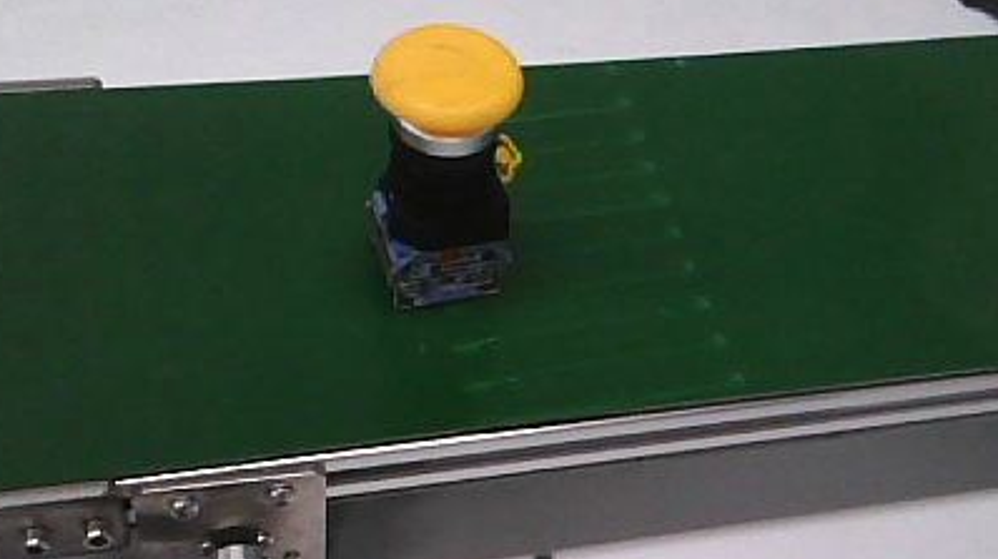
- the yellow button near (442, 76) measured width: 3.8 cm
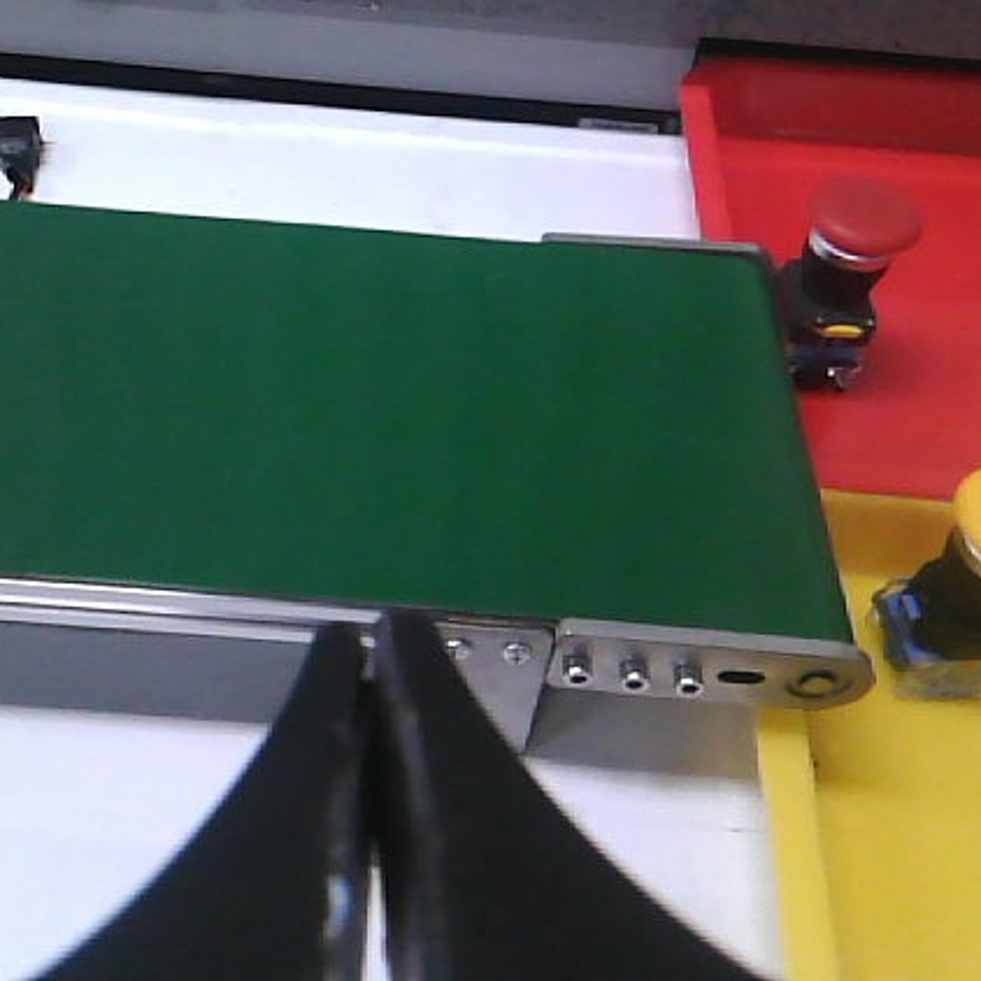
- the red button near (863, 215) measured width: 3.5 cm
